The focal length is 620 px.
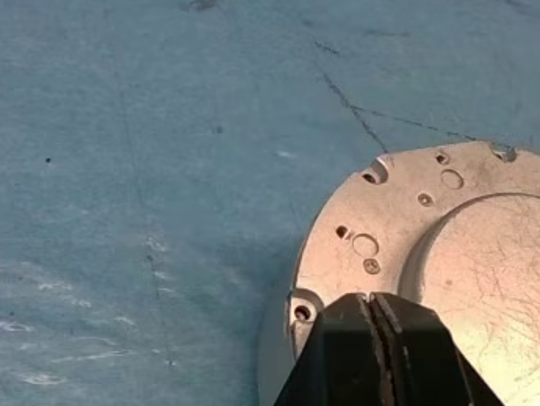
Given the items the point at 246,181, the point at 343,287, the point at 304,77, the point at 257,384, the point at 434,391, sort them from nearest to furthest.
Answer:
the point at 434,391, the point at 343,287, the point at 257,384, the point at 246,181, the point at 304,77

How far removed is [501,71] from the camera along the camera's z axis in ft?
0.799

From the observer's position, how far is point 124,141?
16.5cm

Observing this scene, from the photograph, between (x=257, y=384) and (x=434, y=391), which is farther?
(x=257, y=384)

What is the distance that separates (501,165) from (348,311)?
2.76 inches

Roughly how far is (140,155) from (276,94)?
0.051 meters

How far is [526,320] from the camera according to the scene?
4.30 inches

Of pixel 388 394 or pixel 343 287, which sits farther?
pixel 343 287

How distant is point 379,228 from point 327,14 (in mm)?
127

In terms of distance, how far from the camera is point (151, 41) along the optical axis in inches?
7.44

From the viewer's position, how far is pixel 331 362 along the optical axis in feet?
0.237

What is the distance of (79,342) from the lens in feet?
0.430

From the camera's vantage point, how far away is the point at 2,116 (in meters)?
0.158

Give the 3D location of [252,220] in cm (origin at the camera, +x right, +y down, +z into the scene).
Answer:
(-0.5, 0.5, 16.3)

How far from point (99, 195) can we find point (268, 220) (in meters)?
0.043

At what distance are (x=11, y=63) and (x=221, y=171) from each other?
0.061 metres

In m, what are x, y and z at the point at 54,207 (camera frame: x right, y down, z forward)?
(-0.051, 0.001, 0.148)

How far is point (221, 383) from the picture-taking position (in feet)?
0.440

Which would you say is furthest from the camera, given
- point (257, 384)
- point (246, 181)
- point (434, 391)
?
point (246, 181)

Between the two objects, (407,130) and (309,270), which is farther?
(407,130)

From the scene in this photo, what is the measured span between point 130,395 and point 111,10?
0.118 meters

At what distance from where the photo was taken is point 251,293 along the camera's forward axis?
14.9 centimetres

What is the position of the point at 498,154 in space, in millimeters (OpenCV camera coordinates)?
(53, -11, 141)
